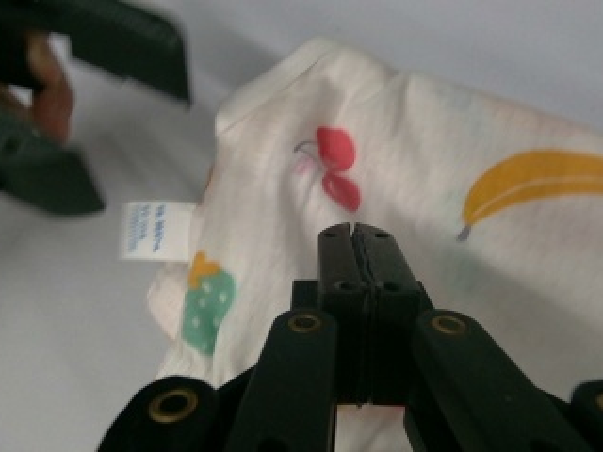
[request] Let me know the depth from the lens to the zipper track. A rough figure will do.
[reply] No zipper track in view, so I can't say.
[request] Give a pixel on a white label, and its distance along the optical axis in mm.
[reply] (144,228), 138 mm
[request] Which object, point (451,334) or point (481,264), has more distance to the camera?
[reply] Point (481,264).
